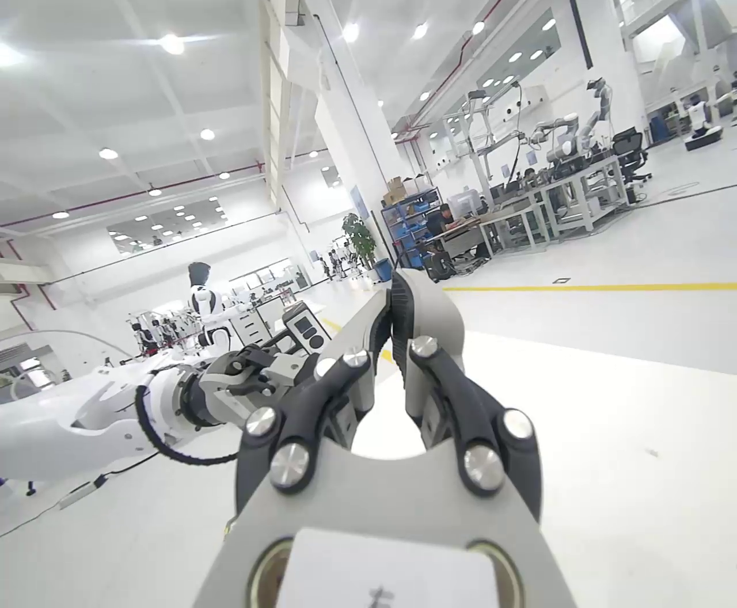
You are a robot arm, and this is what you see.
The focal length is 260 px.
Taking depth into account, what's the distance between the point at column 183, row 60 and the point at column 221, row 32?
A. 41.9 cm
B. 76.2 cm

B. 76.2 cm

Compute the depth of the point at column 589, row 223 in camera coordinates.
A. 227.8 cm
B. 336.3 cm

B. 336.3 cm

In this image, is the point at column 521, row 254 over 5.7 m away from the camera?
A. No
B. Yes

A. No

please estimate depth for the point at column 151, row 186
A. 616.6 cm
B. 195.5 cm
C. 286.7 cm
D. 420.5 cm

A. 616.6 cm

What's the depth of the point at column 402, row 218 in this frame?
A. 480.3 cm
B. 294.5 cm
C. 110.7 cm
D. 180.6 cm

A. 480.3 cm

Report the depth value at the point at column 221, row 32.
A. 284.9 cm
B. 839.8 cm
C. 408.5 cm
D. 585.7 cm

C. 408.5 cm

